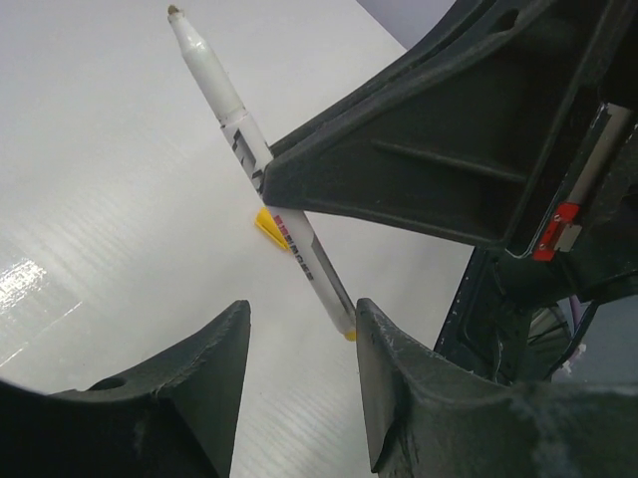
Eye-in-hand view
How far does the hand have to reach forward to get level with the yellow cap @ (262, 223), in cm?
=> 12.7 cm
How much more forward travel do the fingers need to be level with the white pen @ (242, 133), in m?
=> 0.015 m
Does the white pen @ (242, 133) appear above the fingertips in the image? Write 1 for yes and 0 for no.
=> 1
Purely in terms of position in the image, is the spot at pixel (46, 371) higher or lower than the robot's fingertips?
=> lower
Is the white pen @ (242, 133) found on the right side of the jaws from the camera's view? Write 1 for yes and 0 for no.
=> 0
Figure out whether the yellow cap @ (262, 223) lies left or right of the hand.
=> left
